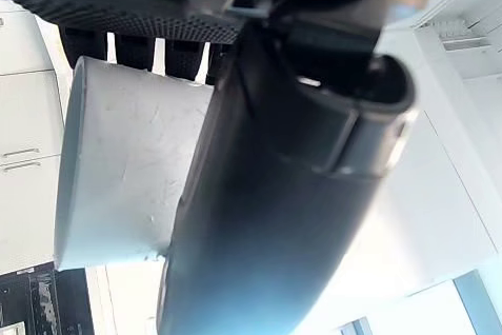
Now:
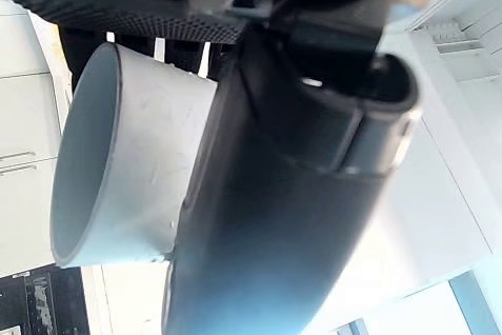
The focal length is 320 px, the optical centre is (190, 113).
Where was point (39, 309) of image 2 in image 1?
[43, 305]
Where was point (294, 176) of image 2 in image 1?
on the gripper
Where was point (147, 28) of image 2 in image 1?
on the gripper
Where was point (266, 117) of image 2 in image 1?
on the gripper
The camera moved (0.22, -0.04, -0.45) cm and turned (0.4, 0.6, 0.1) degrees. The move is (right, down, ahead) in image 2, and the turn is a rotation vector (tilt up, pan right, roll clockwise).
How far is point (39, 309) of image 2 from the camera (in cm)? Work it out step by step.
Match in image 1: (43, 305)
Lens distortion: small
Corrected for the turn = (43, 305) rotated by (-0.4, -0.6, -0.1) degrees = (39, 309)
Shift in x = 39 − 39 = 0 px, too small to triangulate
Depth ≈ 114.5 cm
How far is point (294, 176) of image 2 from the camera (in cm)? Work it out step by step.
Match in image 1: it moves with the camera, so can't triangulate
Depth ≈ 6.6 cm
